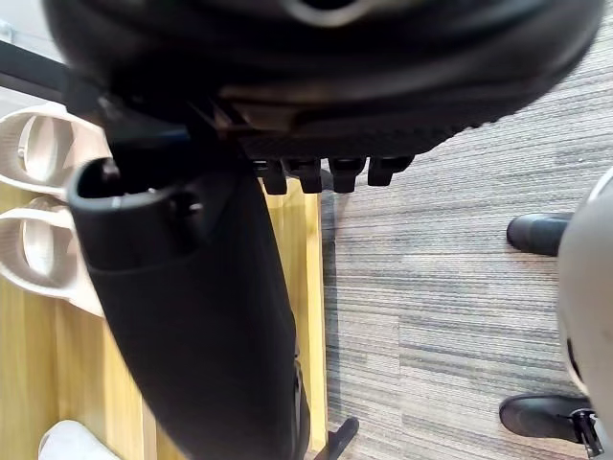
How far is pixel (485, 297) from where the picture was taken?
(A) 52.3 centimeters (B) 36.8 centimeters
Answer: A
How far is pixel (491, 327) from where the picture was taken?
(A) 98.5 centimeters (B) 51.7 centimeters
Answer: B
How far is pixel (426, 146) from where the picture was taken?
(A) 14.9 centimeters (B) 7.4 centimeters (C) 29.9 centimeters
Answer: B
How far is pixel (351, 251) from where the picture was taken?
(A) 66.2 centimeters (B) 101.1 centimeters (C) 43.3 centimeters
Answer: A
